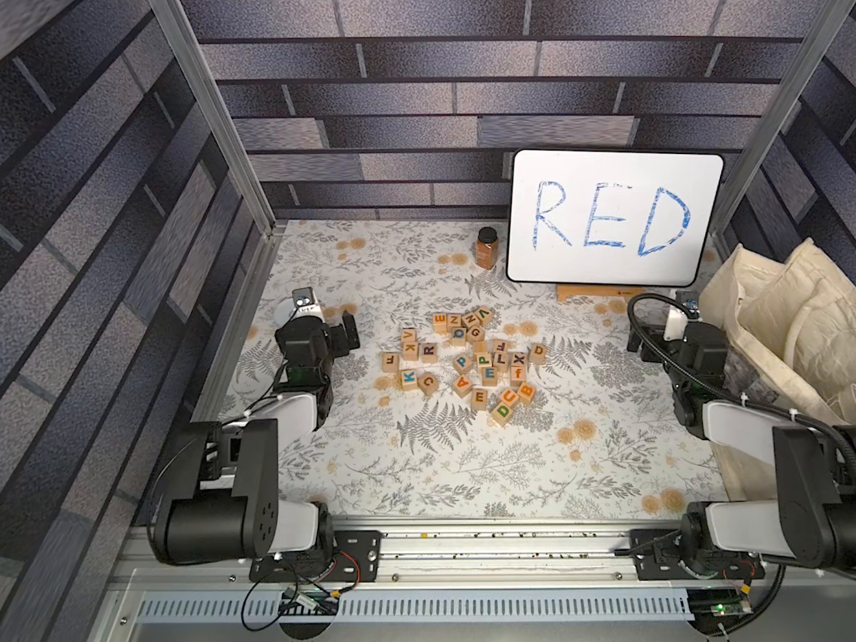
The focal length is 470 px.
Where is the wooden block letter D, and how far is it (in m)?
(501, 413), 0.881 m
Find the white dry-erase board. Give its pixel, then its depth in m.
(575, 217), 0.980 m
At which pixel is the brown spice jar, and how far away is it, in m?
(487, 245), 1.081 m
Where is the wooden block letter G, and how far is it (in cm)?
(428, 382), 91.9 cm
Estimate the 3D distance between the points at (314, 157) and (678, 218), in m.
0.830
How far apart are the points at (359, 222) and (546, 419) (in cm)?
68.9
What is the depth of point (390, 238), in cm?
120.5
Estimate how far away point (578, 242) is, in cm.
100.3
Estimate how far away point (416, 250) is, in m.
1.177
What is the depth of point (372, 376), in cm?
96.2
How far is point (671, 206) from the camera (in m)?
0.964
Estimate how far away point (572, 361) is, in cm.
98.1
